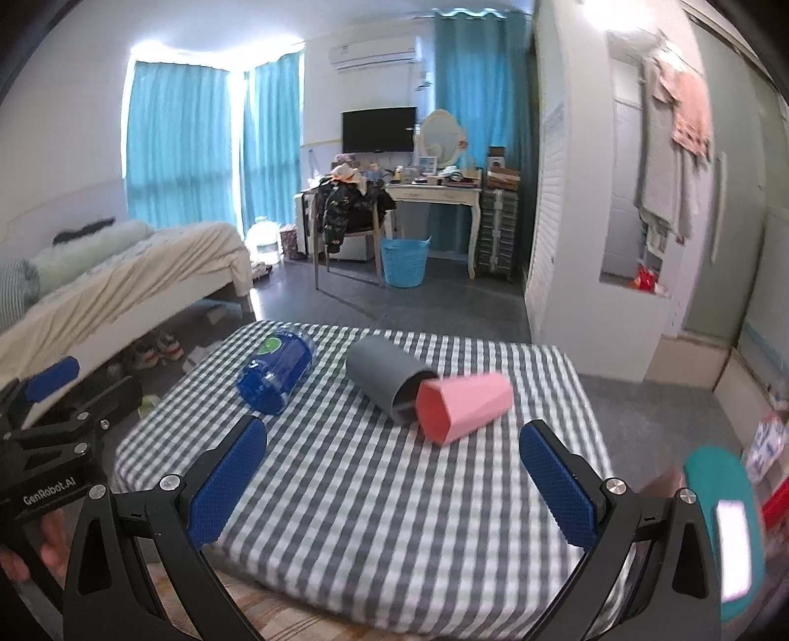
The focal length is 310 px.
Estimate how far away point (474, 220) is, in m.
2.113
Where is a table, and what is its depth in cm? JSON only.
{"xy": [395, 518], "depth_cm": 22.6}
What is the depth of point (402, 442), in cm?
30.6
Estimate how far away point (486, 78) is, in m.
1.834
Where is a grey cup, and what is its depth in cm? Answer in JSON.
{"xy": [387, 377], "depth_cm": 31.5}
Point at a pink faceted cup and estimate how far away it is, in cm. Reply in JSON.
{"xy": [464, 407], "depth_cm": 27.3}
